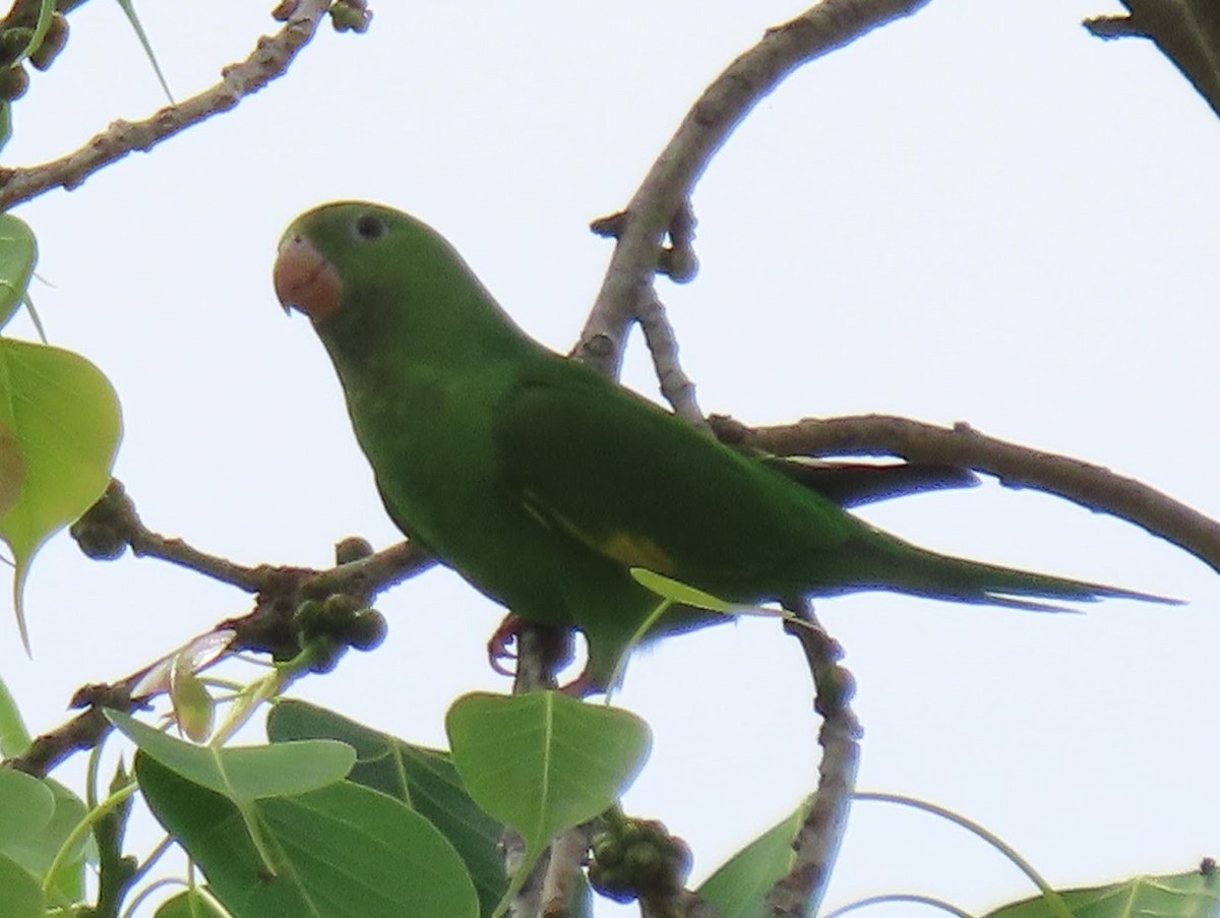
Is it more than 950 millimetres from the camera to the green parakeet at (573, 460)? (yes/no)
no
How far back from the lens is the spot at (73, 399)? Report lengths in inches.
17.1 inches
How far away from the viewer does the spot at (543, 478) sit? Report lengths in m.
0.576 metres
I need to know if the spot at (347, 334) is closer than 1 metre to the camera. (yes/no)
yes
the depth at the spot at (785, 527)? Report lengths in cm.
58.9 centimetres
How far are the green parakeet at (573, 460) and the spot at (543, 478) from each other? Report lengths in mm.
8 millimetres
